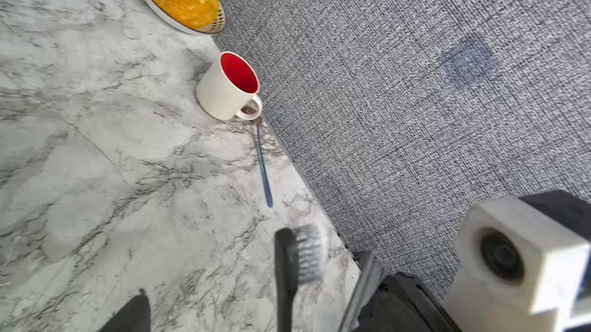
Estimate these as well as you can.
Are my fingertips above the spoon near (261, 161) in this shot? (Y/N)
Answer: N.
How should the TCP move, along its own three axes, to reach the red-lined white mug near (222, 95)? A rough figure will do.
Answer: Move the gripper 2in to the left, 2in down and 15in forward.
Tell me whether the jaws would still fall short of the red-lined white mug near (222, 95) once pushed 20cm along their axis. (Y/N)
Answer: Y
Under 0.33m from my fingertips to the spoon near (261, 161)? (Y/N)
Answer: N
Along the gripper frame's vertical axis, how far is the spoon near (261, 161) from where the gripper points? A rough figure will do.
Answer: For the arm to point straight at the spoon near (261, 161), its up/down shift in the end effector's frame is 7in down.
